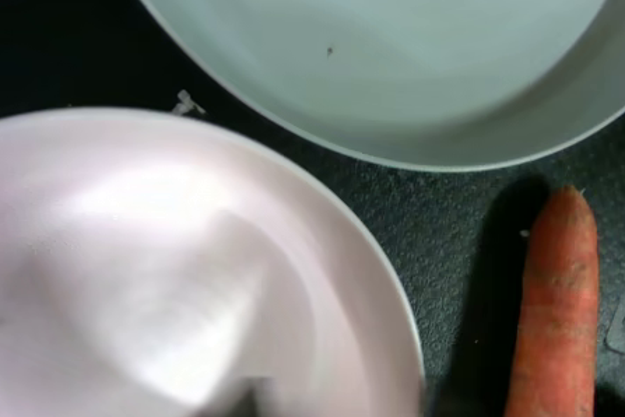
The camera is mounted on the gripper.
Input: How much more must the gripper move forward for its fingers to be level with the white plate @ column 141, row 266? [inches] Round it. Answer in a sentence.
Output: For the fingertips to be even with the white plate @ column 141, row 266, the arm must advance 1 in.
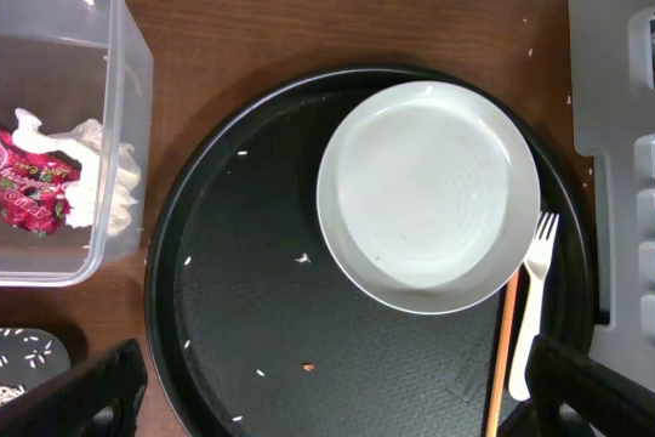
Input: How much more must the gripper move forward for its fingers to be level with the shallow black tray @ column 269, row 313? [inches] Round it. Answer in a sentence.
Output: For the fingertips to be even with the shallow black tray @ column 269, row 313, the arm must advance 7 in.
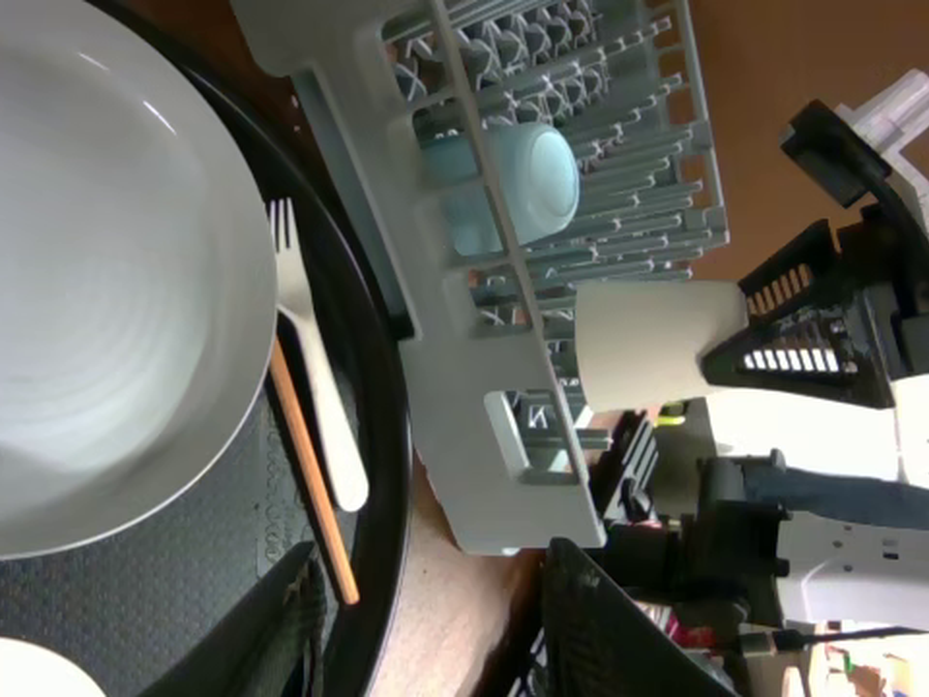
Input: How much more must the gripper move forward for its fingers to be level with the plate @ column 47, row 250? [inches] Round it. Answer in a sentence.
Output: For the fingertips to be even with the plate @ column 47, row 250, the arm must advance 6 in.
